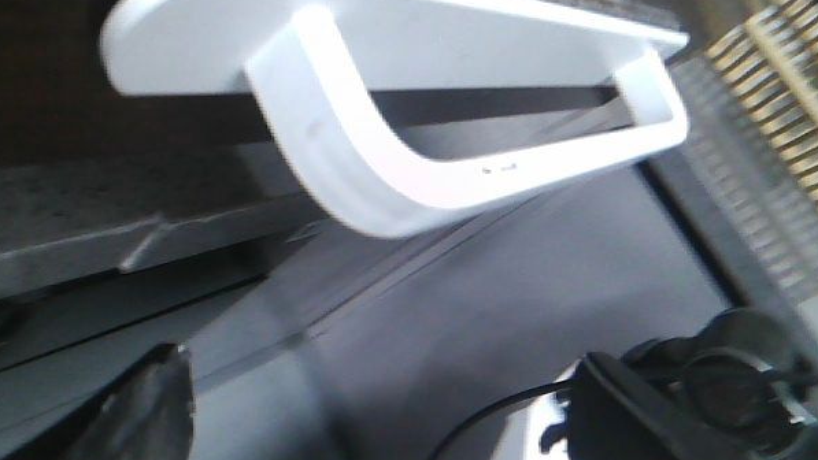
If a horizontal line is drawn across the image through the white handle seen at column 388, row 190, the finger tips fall below it.
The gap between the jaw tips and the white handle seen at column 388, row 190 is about 4.5 cm.
